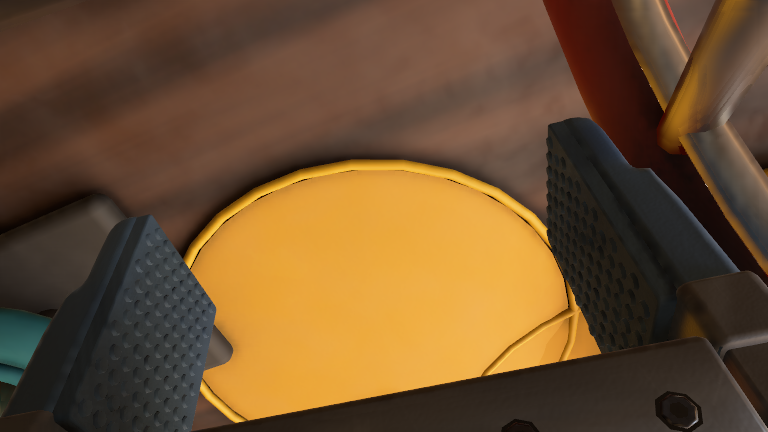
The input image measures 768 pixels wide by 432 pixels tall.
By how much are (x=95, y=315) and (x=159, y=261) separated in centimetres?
2.4

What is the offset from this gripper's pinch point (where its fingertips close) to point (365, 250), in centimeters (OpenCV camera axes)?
(-0.5, 1.8, 17.5)

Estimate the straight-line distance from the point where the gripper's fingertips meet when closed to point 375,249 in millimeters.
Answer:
175

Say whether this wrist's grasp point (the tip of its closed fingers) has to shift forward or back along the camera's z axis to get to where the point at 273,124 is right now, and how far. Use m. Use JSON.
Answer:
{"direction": "forward", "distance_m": 0.137}

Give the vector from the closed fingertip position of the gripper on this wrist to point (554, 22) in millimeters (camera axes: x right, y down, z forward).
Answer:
(53, -57, 11)

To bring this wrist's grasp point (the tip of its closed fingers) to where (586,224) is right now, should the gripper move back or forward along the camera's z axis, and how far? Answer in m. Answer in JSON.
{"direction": "back", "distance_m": 0.029}

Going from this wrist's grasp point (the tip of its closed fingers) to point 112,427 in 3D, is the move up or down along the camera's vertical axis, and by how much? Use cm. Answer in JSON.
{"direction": "down", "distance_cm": 3.6}

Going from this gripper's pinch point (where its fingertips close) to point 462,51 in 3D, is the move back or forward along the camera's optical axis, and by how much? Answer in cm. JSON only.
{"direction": "forward", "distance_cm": 11.9}

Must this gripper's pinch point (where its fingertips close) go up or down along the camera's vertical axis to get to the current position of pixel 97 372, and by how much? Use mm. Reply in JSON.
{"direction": "down", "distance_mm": 26}

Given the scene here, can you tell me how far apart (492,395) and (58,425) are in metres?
0.072

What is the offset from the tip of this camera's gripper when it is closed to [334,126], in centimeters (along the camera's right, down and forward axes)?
(-2.1, -5.0, 13.9)

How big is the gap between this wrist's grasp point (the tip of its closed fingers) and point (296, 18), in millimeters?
150

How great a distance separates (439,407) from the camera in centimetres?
6.3

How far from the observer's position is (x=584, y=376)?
62 millimetres

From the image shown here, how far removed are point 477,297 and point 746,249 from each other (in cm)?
22.7

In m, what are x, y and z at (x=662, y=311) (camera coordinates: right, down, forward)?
(0.043, 0.015, 0.078)

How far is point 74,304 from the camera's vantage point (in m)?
0.103

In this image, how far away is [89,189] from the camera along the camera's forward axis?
0.287 metres

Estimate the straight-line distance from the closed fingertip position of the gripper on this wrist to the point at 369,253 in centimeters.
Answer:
17.7

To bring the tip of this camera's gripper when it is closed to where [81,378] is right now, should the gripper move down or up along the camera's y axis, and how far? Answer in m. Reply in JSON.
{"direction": "down", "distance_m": 0.026}
